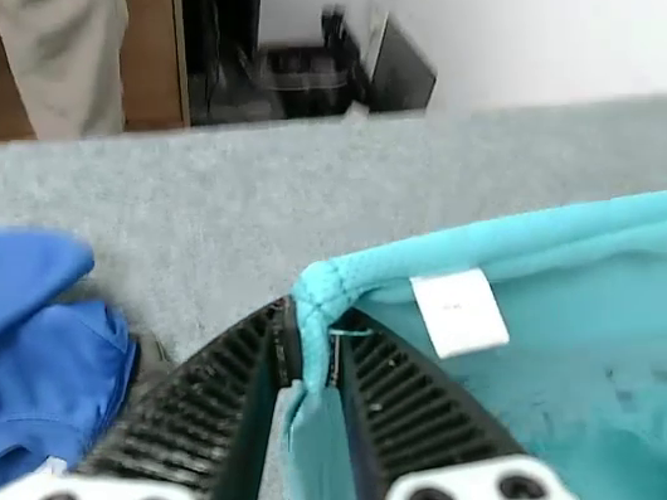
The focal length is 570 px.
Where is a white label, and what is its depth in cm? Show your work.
Location: (458, 312)
Edge pixels: (449, 275), (472, 350)
Size in pixels = √((472 − 449)² + (350 − 275)²) = 78 px
Real size ≈ 1.7 cm
Depth = focal length × real size ÷ size in pixels = 570 × 1.7 ÷ 78 = 12.4 cm
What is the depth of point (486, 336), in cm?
12.7
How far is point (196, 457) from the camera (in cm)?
8.2
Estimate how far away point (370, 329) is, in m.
0.12
